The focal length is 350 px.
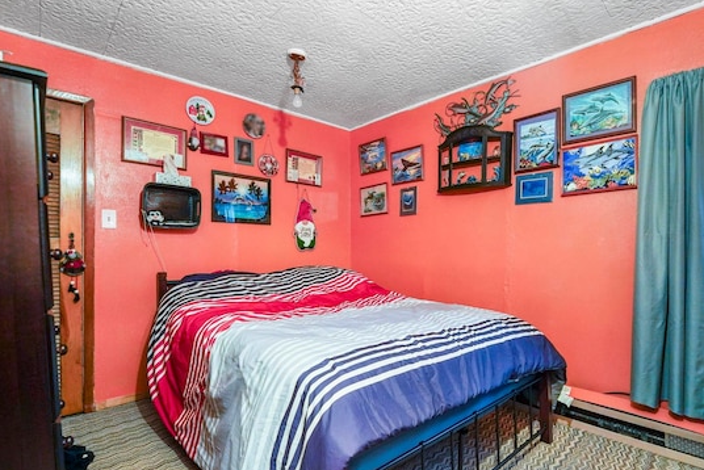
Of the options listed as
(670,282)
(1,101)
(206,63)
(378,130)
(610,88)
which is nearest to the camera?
(1,101)

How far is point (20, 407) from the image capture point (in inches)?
36.9

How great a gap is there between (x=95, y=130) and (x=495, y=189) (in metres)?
2.80

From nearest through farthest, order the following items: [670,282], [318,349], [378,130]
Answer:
[318,349] → [670,282] → [378,130]

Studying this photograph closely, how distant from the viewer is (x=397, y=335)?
153 cm

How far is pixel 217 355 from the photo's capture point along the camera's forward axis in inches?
62.4

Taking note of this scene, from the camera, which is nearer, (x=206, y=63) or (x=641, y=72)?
(x=641, y=72)

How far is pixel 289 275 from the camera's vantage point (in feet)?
9.42

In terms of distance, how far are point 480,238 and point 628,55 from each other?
1422mm

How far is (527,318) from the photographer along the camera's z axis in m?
2.37

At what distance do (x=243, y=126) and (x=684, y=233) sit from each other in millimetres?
3101

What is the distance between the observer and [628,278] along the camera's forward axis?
193cm

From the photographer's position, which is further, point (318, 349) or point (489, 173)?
point (489, 173)

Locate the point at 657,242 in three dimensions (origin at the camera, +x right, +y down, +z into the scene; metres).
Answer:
(1.62, 0.04, 1.74)

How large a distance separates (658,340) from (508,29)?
1.91 metres

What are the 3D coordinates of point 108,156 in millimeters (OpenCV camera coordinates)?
(-1637, -526, 2544)

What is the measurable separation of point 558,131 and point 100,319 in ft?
10.8

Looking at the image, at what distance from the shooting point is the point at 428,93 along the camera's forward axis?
2910mm

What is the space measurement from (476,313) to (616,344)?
882 mm

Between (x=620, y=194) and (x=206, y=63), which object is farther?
(x=206, y=63)

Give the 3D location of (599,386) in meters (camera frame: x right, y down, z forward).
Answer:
(1.53, 0.94, 2.04)

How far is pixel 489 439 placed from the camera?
198cm

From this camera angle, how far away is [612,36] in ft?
6.57
